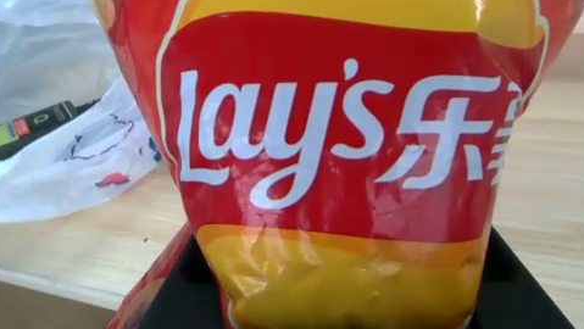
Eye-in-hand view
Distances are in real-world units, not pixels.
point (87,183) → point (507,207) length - 0.369 m
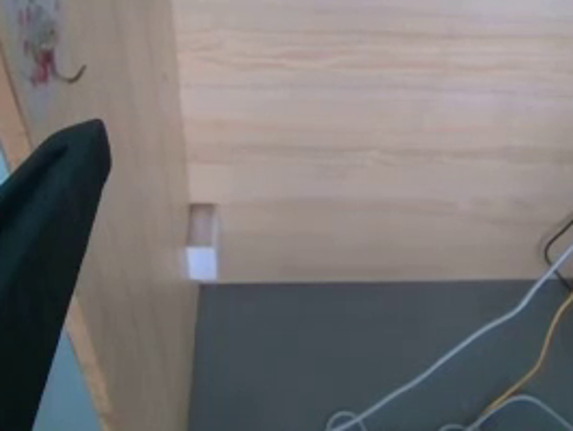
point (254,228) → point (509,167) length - 0.395 m
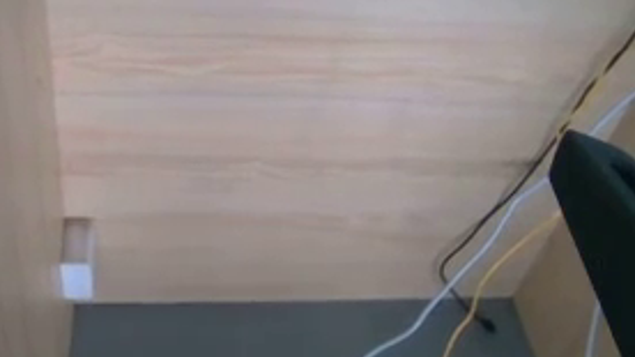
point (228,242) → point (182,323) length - 0.164 m
